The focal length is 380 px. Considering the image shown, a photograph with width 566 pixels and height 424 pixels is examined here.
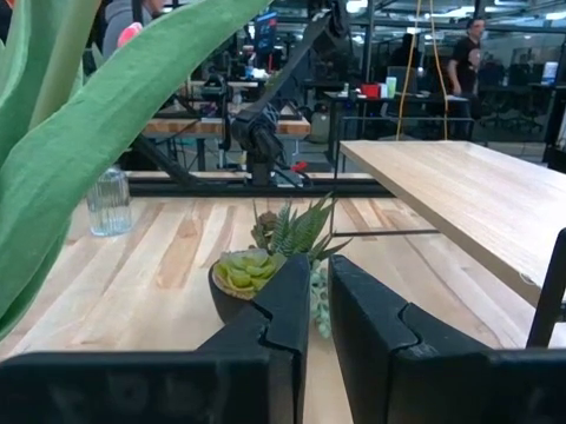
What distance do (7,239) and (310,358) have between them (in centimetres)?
30.9

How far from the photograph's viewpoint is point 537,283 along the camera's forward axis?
7.29 inches

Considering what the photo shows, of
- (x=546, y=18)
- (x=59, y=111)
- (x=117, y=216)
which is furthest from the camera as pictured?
(x=546, y=18)

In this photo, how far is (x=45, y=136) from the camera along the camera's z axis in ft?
0.229

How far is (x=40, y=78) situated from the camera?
0.241ft

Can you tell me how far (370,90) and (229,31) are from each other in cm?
358.4

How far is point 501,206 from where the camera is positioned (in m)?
0.293

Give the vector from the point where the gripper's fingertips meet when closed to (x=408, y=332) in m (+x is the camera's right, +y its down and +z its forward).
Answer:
(0.008, 0.002, -0.046)

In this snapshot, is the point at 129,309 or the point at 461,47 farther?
the point at 461,47

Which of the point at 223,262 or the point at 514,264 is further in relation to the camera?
the point at 223,262

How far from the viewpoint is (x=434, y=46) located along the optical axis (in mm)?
3690

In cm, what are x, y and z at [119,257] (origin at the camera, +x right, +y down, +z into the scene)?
(-21.8, 6.1, 51.7)

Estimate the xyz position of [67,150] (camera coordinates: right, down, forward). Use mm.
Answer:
(-39, -11, 70)

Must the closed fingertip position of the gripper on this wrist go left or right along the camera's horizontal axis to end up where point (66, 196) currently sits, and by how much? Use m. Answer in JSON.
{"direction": "left", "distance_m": 0.053}

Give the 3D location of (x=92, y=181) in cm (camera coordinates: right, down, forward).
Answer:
(-3.6, -0.6, 7.4)

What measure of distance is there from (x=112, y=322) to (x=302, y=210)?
0.386 meters

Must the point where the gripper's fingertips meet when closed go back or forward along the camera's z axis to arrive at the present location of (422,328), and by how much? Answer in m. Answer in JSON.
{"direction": "back", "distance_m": 0.044}

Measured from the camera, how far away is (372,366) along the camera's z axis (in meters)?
0.070

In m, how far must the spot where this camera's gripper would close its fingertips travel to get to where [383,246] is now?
0.471

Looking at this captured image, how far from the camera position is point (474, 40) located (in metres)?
3.642

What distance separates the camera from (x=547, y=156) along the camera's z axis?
3.263 meters

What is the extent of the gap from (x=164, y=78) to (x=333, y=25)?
0.754 m

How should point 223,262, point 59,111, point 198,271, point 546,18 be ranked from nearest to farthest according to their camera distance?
1. point 59,111
2. point 223,262
3. point 198,271
4. point 546,18

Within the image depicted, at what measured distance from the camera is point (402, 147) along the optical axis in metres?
0.503

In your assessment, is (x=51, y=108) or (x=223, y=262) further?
(x=223, y=262)

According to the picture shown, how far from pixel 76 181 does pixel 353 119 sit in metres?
3.496

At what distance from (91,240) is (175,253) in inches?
5.39
